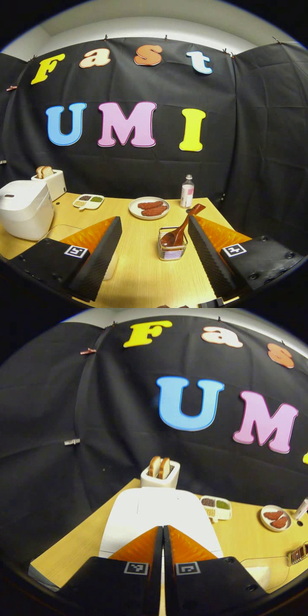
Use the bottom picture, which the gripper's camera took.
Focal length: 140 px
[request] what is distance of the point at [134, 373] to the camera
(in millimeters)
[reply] Around 594 millimeters
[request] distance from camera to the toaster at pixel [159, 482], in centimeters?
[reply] Around 52.0 centimeters
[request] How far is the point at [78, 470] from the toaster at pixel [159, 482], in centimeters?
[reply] Around 58.7 centimeters
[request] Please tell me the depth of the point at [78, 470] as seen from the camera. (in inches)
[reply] Around 31.4 inches
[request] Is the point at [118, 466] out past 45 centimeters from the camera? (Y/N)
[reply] Y
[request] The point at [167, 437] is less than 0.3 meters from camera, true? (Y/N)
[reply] N
